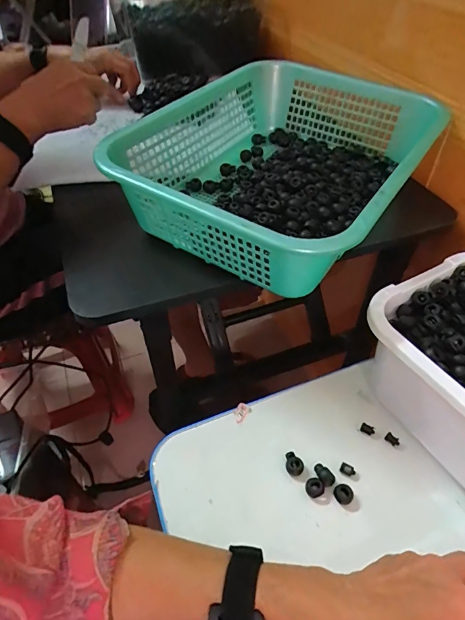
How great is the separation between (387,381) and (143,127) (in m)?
0.404

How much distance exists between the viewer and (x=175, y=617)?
270 millimetres

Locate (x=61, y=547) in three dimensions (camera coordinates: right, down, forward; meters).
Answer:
(-0.118, 0.164, 0.278)

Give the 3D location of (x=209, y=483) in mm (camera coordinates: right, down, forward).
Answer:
(-22, 171, 394)

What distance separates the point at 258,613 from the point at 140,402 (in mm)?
980

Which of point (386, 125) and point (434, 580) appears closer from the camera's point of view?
point (434, 580)

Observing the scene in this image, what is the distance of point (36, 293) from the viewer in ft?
2.368

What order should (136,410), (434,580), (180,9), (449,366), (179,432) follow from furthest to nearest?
(136,410) > (180,9) > (179,432) > (449,366) > (434,580)

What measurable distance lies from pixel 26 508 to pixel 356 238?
333 millimetres

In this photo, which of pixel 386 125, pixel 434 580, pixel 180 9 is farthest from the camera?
pixel 180 9

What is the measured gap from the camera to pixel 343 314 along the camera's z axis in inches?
25.77

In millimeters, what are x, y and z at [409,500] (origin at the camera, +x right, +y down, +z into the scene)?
(168, 181, 380)

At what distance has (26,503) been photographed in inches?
11.63

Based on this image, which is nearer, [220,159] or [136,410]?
[220,159]

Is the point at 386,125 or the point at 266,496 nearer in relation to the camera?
the point at 266,496

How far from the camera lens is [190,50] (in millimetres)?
808

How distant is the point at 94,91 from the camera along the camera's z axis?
56.5 centimetres

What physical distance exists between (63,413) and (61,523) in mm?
806

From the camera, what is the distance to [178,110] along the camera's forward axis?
20.11 inches

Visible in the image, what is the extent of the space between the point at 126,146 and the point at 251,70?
28.0cm

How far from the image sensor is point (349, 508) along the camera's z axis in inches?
14.84

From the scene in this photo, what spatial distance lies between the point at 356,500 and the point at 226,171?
17.47 inches

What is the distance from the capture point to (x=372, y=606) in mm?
252
